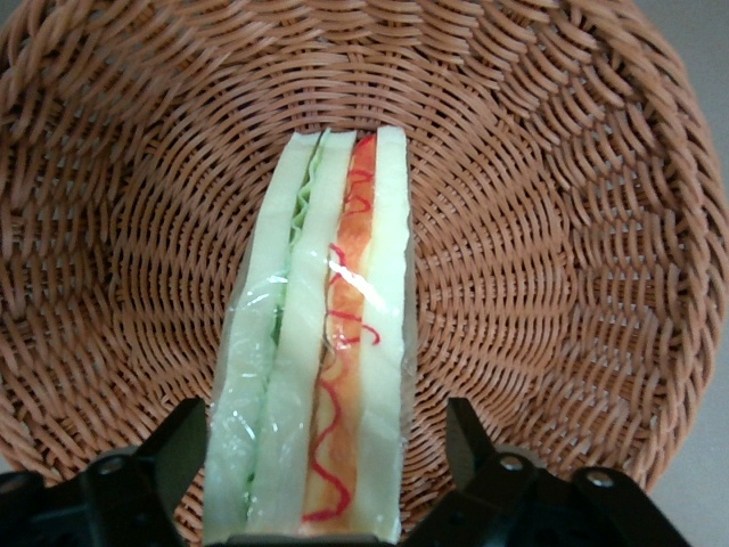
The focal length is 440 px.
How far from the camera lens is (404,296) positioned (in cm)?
13.3

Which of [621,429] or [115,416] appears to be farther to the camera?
[115,416]

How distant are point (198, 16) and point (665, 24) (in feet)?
0.636

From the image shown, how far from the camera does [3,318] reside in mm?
178

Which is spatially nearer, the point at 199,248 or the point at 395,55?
the point at 395,55

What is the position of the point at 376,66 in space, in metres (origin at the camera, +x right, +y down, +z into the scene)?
(0.004, -0.088, 0.181)

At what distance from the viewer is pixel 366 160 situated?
0.160 meters

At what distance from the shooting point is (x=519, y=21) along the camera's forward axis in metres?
0.160

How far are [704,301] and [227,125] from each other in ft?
0.660

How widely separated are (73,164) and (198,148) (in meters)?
0.049

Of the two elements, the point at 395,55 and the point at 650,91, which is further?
the point at 395,55

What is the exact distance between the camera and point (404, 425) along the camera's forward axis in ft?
0.413

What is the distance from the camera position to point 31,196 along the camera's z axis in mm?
171

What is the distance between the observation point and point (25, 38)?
0.477 feet

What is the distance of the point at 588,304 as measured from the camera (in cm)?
20.1

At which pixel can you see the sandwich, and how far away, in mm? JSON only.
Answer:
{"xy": [325, 343], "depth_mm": 127}

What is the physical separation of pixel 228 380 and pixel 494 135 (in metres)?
0.145

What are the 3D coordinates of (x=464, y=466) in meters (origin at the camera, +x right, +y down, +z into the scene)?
(0.026, 0.051, 0.119)
